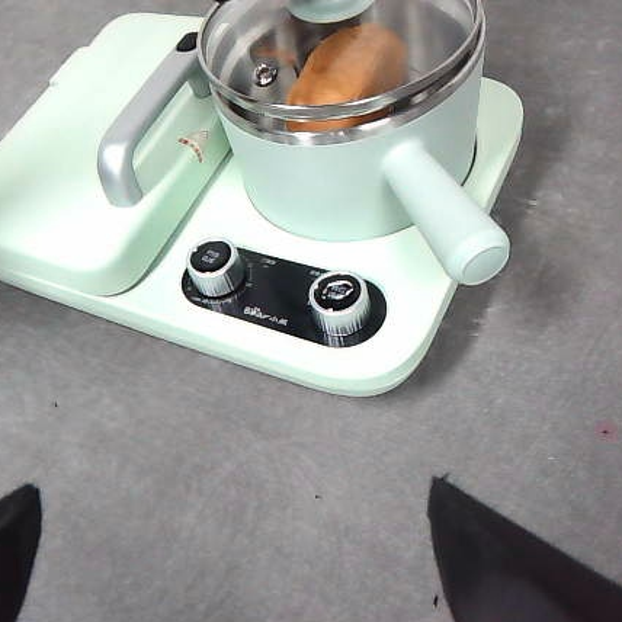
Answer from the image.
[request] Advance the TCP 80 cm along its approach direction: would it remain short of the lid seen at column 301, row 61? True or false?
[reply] False.
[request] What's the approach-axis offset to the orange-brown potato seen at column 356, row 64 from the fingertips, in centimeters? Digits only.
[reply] 30.0
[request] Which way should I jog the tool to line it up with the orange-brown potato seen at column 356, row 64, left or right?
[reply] right
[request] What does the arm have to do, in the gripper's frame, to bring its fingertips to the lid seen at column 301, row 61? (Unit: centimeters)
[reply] right 3.9, up 8.8 and forward 31.4
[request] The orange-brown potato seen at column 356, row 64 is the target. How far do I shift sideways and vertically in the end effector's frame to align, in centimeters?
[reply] right 6.9 and up 8.6
